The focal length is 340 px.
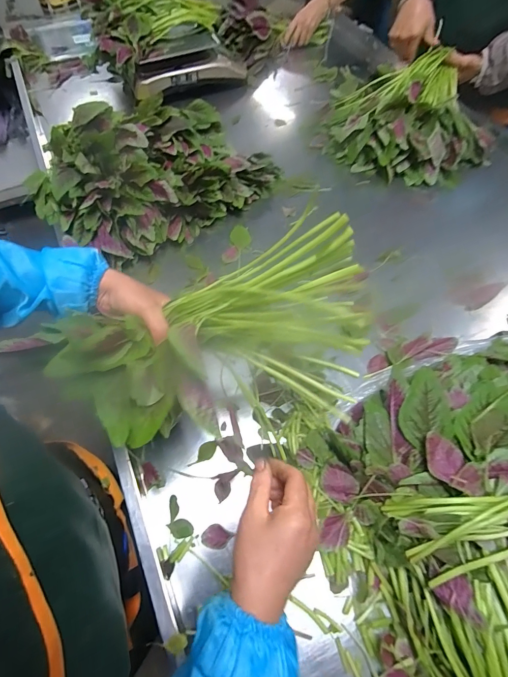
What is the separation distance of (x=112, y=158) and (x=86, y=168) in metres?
0.08

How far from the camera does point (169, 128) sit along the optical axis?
2.593ft

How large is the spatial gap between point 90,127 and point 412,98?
72.6 centimetres

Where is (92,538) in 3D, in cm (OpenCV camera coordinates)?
(-14.6, 17.8, 28.0)

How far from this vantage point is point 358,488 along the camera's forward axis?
491 mm

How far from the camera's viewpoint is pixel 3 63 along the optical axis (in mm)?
984

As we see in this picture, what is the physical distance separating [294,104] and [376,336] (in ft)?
2.60

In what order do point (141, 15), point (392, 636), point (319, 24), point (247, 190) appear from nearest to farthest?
point (392, 636)
point (247, 190)
point (141, 15)
point (319, 24)

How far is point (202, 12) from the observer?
3.061 ft

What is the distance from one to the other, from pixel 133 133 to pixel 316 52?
81.6 centimetres

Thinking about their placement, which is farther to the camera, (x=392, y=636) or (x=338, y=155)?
(x=338, y=155)

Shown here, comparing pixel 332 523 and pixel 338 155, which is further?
pixel 338 155

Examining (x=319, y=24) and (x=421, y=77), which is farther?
(x=319, y=24)

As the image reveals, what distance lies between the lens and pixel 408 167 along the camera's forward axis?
855mm

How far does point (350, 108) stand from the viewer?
90.0 cm

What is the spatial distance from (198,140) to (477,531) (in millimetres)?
905

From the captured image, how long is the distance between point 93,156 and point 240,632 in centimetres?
80.8

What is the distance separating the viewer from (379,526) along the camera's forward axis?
0.47m

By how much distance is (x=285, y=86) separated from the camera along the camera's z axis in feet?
3.54

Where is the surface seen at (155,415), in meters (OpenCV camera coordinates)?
(-0.114, 0.087, 0.364)

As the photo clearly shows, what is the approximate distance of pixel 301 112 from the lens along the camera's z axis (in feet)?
3.42

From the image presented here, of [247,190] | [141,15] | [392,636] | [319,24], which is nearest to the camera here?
[392,636]

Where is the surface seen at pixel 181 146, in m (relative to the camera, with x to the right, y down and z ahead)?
(-0.182, -0.452, 0.791)
